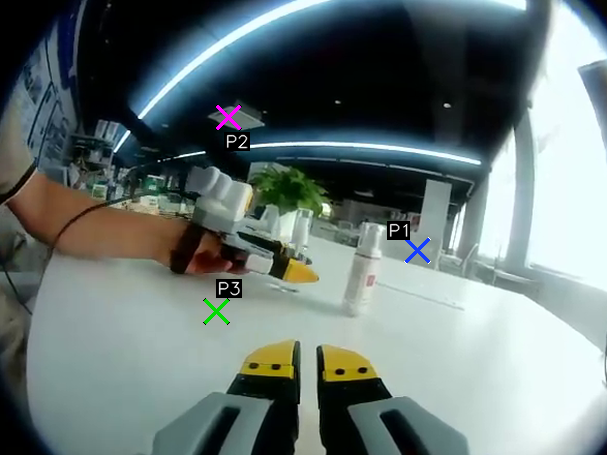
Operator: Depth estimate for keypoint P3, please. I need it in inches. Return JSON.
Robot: {"result_in": 8.0}
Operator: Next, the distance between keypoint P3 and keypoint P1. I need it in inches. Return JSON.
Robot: {"result_in": 43.1}
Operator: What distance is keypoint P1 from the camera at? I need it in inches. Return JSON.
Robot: {"result_in": 41.3}
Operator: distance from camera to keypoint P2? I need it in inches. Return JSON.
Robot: {"result_in": 144.4}
